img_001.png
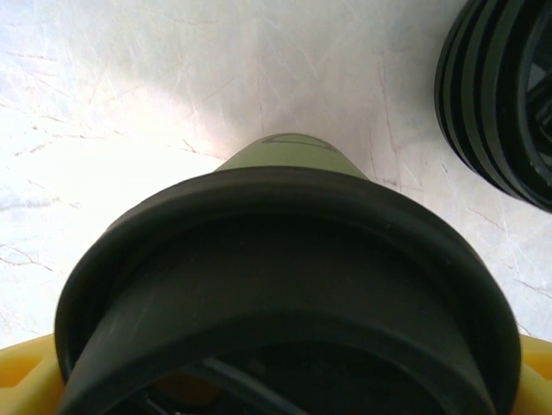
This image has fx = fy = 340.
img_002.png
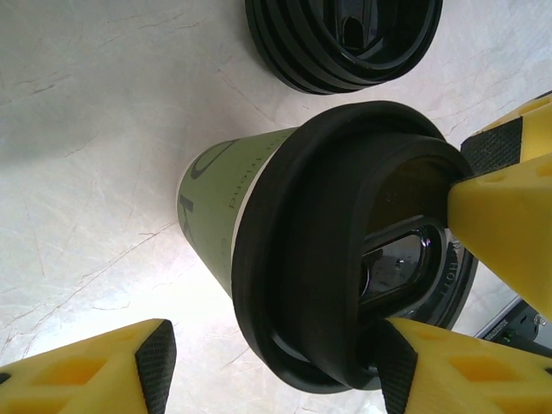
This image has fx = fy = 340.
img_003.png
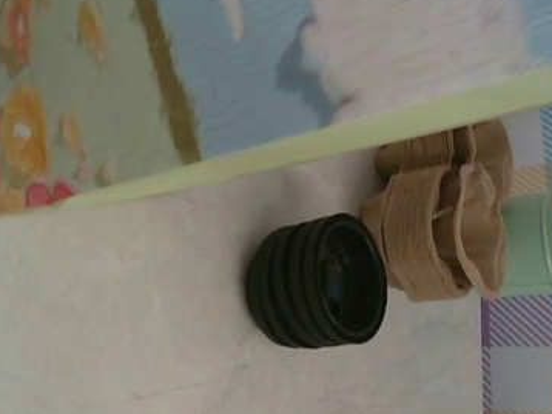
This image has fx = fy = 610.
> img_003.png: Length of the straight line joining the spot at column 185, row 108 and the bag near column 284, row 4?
49 mm
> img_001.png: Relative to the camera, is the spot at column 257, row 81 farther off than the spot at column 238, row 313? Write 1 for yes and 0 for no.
1
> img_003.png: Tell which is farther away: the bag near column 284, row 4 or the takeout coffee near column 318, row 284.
the takeout coffee
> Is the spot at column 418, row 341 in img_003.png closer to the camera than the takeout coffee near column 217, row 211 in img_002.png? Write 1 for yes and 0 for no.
0
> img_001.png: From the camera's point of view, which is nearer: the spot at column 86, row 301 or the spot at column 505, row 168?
the spot at column 86, row 301
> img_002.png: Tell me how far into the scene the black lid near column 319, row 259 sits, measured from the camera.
74 mm
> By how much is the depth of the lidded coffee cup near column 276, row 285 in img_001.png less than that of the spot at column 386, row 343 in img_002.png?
42 mm
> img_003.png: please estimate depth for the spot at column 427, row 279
511 mm
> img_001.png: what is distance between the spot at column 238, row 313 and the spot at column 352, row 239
19 mm
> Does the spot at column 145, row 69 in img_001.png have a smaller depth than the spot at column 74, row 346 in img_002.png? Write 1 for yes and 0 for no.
0
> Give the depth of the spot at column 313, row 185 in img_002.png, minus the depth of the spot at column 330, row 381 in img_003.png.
-424 mm
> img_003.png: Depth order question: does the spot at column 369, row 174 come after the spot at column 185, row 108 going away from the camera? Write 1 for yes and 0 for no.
1
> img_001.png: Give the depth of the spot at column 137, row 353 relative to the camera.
44 mm
